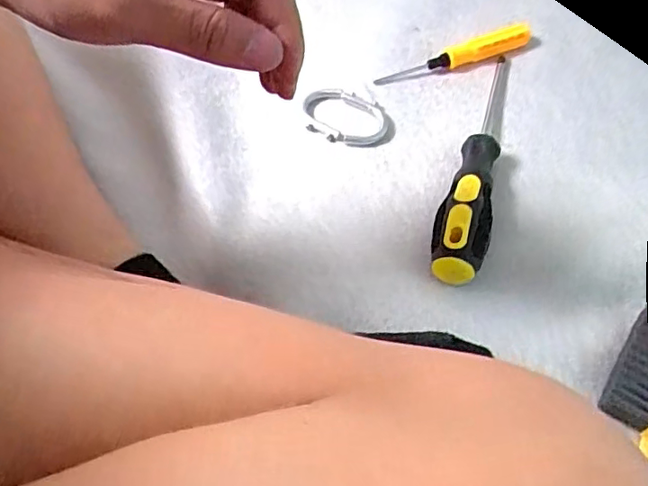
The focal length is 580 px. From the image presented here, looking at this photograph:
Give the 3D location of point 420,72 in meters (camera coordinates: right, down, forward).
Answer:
(0.074, -0.130, 0.445)

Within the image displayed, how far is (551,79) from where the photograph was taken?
430mm

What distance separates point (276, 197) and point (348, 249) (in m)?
0.059

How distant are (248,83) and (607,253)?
263 mm

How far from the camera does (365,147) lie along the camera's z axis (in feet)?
1.334

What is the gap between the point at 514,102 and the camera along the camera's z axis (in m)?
0.424

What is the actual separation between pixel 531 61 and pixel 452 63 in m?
0.062

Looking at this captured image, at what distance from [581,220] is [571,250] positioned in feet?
0.090

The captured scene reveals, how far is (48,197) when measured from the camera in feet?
1.179

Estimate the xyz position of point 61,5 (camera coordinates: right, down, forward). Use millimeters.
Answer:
(-91, -83, 204)

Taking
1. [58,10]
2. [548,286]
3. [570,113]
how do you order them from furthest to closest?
1. [570,113]
2. [548,286]
3. [58,10]

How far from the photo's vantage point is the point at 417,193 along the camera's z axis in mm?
383

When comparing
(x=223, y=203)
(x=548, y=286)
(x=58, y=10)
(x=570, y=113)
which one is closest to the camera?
(x=58, y=10)

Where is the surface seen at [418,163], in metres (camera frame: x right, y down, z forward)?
(0.065, -0.054, 0.398)

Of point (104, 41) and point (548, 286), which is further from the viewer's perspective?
point (548, 286)

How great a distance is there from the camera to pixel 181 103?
1.298 feet

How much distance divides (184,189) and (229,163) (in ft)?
0.114

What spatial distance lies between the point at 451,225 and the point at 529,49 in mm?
209

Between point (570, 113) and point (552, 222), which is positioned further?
point (570, 113)

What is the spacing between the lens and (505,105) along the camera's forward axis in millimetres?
420

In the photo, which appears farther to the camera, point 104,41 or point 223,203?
point 223,203

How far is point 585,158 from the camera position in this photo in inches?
15.12

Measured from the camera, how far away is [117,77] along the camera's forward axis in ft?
1.365
